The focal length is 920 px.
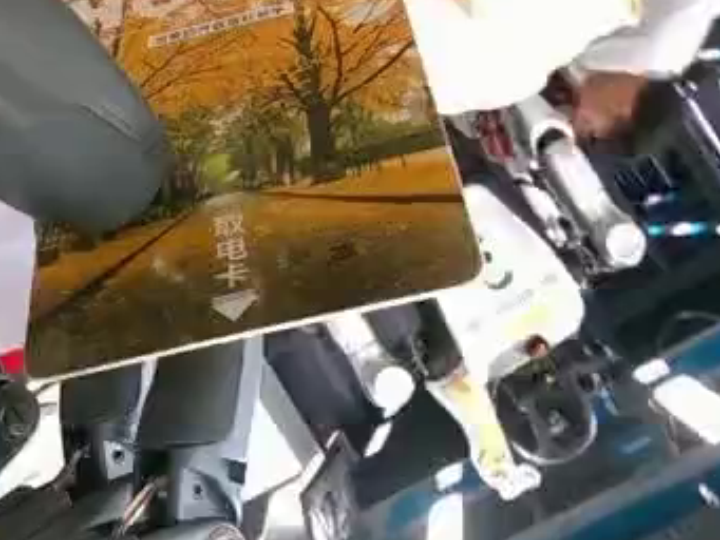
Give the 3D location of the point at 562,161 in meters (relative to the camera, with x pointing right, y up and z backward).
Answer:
(0.420, 0.229, -2.154)

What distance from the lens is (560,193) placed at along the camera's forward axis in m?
2.162

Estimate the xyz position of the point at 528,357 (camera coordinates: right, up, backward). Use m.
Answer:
(0.343, -0.190, -2.044)

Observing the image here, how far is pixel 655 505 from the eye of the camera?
421.8 cm

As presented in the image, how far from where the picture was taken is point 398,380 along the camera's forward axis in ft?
6.643

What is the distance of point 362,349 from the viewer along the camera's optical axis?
2.042 m

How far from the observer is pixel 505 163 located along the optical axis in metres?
2.156

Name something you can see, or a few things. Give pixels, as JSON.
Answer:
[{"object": "card", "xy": [252, 148]}]

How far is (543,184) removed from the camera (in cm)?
218.3

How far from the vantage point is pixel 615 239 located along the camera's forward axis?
6.954 feet

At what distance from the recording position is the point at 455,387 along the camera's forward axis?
6.682 ft
